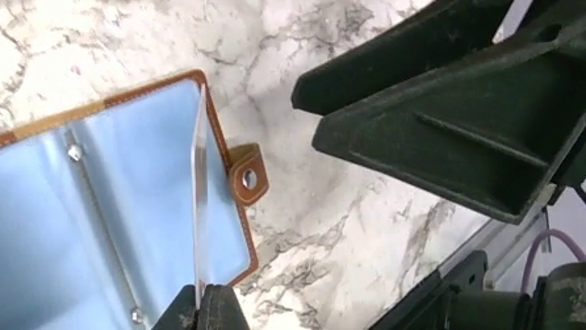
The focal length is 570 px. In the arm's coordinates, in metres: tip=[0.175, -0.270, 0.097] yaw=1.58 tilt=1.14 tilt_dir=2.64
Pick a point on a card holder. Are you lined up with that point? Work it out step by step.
Card holder: at (26, 232)
Spot straight below the gripper: (44, 285)
Offset right in the picture ≈ -0.007 m
Offset up in the picture ≈ 0.019 m
Picture right, in the arm's axes = (cos(yaw), sin(yaw)) = (cos(1.58), sin(1.58)) = (-0.009, 1.000)
Picture up, in the arm's axes = (-sin(yaw), cos(yaw)) = (-1.000, -0.009)
Move = offset right * picture right + offset up * picture up = -0.007 * (-0.009, 1.000) + 0.019 * (-1.000, -0.009) = (-0.019, -0.007) m
Target = tip + move = (0.175, -0.270) + (-0.019, -0.007) = (0.156, -0.277) m
Length of the move = sqrt((-0.019)^2 + (-0.007)^2) = 0.02025 m
Lined up (within 0.02 m)? 0.02025 >= 0.02, so no
